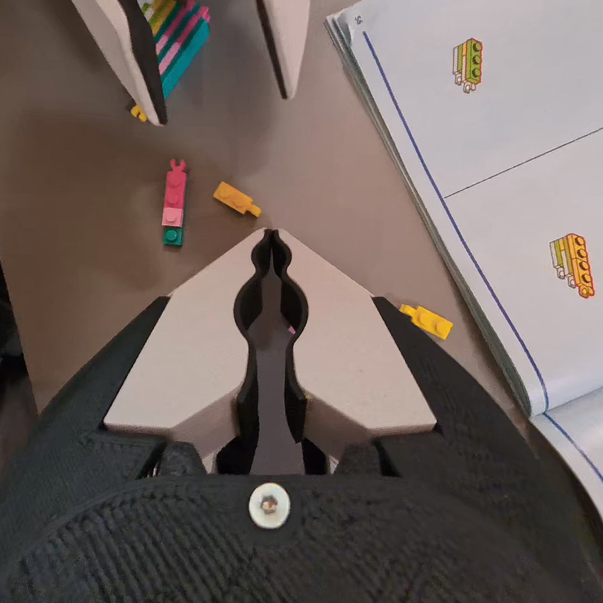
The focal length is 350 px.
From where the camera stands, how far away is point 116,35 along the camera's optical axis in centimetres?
8.3

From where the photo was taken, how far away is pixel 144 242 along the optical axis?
152mm

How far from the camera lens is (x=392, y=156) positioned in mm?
154

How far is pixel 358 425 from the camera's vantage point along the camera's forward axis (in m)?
0.069

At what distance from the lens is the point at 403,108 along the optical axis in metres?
0.150

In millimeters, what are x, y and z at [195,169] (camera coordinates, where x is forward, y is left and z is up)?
(151, 49, 62)

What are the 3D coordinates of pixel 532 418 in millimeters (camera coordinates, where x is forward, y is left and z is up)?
(161, -95, -46)

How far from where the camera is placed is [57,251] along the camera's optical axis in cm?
15.0

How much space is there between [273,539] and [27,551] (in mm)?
32

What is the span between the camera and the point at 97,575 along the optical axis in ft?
0.151

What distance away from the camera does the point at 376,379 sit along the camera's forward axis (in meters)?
0.077

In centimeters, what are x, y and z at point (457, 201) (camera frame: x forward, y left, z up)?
(15.3, -6.7, 4.5)

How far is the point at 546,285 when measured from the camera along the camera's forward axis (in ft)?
0.501

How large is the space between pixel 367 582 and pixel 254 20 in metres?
0.198
